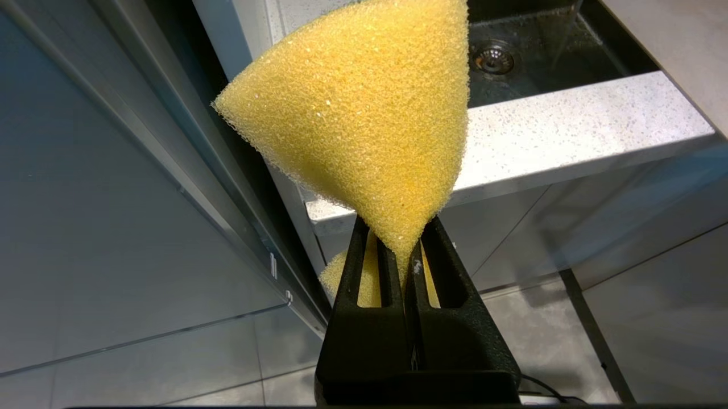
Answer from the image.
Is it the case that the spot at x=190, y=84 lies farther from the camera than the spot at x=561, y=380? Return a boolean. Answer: false
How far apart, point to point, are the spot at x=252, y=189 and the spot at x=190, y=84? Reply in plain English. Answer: That's roughly 10.7 centimetres.
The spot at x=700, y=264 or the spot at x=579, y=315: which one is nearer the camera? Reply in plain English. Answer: It looks like the spot at x=700, y=264 is nearer.
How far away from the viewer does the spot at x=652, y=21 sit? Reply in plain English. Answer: The depth is 49.3 centimetres.
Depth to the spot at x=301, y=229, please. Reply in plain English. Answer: Maybe 39.5 centimetres.
